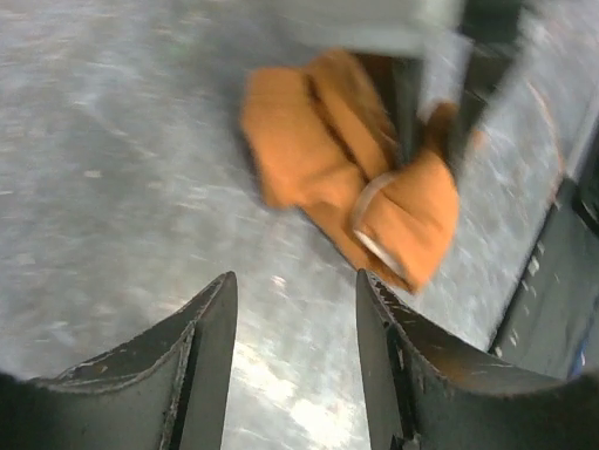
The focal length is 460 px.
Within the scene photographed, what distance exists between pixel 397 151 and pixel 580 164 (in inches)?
8.66

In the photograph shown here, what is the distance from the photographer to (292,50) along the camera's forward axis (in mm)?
269

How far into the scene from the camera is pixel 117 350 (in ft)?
0.285

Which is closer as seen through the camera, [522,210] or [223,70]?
[223,70]

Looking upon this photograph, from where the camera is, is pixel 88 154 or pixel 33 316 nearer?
pixel 33 316

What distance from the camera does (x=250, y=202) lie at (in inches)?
8.97

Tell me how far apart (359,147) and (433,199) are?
0.048 meters

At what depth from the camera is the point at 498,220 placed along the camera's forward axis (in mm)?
307

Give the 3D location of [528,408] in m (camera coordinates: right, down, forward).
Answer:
(0.021, 0.017, 0.042)

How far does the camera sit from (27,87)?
0.196 meters

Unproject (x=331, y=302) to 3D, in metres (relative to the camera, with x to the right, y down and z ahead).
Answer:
(0.016, 0.039, 0.232)

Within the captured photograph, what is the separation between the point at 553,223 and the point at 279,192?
0.736 ft

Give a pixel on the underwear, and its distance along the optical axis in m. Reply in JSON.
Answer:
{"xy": [324, 154], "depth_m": 0.238}

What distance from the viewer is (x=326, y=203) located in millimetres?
227

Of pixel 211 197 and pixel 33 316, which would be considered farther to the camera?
pixel 211 197

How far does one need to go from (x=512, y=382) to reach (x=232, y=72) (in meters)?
0.220

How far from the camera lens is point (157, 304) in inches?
7.66

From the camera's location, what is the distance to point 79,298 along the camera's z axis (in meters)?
0.182
